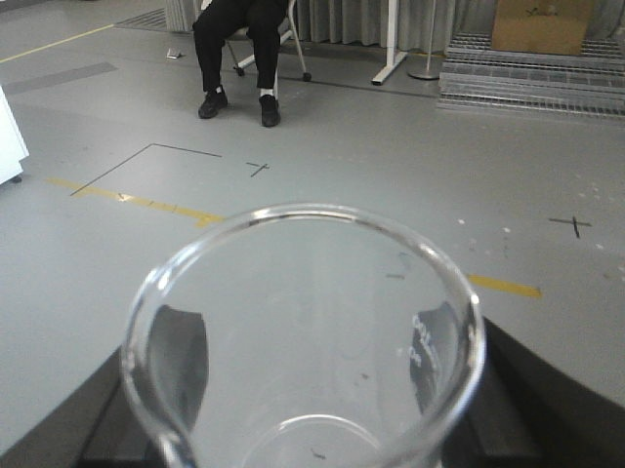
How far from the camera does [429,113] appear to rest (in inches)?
107.69

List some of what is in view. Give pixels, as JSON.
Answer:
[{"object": "beaker", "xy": [304, 341]}]

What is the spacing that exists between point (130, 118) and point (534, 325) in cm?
236.8

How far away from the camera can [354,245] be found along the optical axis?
12.7cm

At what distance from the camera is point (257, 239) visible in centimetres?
12.7

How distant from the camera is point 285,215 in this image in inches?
5.10

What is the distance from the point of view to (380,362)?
13.4 cm

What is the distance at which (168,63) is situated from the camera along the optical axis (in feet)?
12.086

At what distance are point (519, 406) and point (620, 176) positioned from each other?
239.9cm

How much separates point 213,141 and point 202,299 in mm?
2470

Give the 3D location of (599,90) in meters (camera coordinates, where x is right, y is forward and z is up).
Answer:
(1.549, 2.621, 0.690)

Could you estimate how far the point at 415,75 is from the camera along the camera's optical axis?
3232 mm

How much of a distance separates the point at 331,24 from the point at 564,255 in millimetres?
2796

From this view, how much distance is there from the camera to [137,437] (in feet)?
0.282

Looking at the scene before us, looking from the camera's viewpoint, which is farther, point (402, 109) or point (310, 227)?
point (402, 109)

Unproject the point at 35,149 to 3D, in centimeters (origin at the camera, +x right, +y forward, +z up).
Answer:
(-141.9, 250.1, 35.2)

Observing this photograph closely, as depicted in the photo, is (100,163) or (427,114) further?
(427,114)

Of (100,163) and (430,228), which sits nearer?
(430,228)
